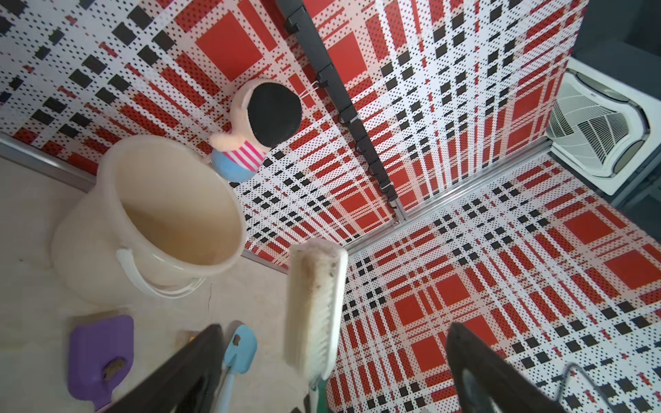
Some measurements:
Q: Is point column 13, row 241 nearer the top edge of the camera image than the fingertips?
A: Yes
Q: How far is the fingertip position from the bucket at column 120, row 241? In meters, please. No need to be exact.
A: Approx. 0.29 m
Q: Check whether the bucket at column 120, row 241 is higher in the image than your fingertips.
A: Yes
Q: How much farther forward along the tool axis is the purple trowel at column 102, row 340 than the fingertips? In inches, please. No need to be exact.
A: Approx. 6 in
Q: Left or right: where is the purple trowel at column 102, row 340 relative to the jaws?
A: Left
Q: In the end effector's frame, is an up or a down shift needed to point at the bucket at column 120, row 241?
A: Down
